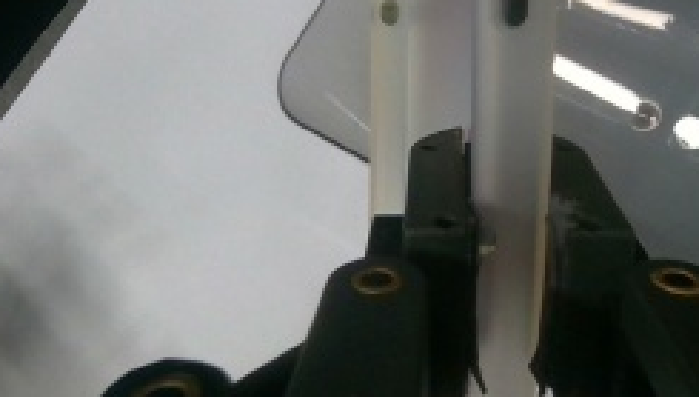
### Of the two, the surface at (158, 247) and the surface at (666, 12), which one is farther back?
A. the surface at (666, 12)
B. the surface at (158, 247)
B

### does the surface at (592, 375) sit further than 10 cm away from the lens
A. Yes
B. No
B

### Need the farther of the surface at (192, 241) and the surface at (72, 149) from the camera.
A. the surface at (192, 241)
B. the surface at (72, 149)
B

